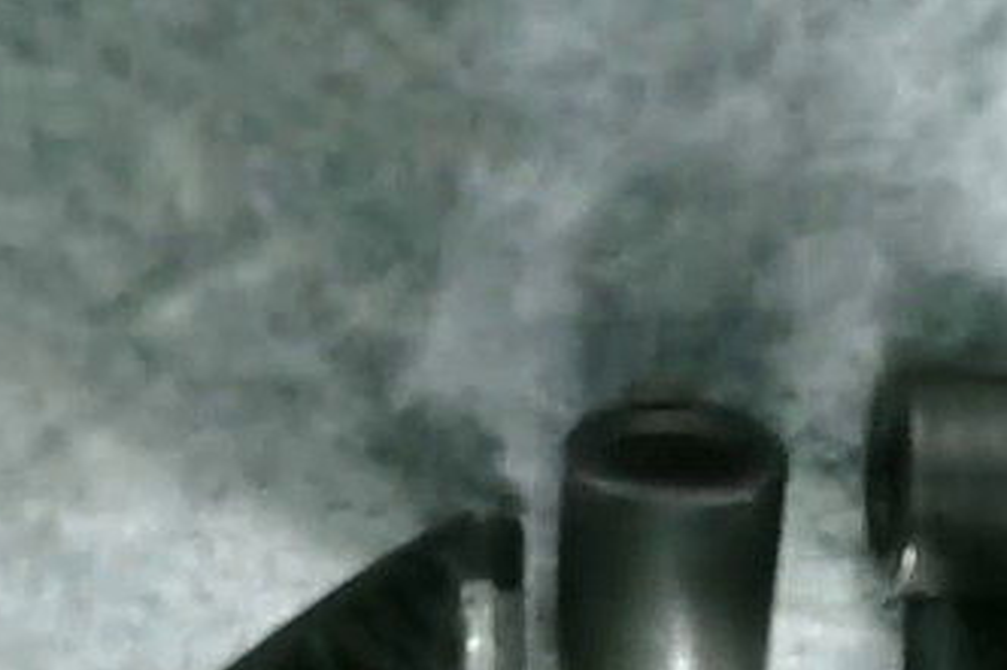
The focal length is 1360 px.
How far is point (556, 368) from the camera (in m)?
0.118
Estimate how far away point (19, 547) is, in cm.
12.2
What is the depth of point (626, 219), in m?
0.115
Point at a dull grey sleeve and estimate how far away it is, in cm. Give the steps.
Position in the image: (665, 626)
Opposite edges: (555, 624), (770, 641)
Span in pixels = √((770 - 555)² + (641 - 624)²) = 216 px
Physical span ≈ 1.8 cm
Depth = focal length · physical span / span in pixels = 1360 · 1.8 / 216 = 11.3 cm
